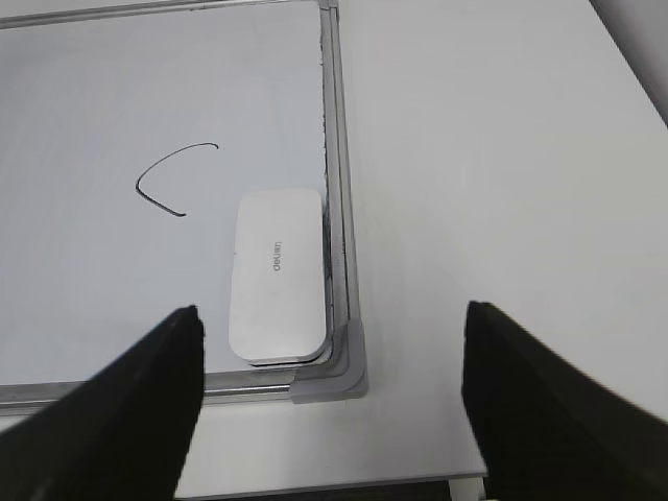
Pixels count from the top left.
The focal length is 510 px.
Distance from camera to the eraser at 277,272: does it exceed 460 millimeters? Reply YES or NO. NO.
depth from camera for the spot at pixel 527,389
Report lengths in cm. 9 centimeters.
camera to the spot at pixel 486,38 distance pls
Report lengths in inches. 20 inches.
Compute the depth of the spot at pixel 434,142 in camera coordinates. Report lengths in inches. 17 inches.
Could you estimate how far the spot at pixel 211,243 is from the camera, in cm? 39 centimeters.
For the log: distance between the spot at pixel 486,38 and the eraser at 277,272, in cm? 34 centimeters.
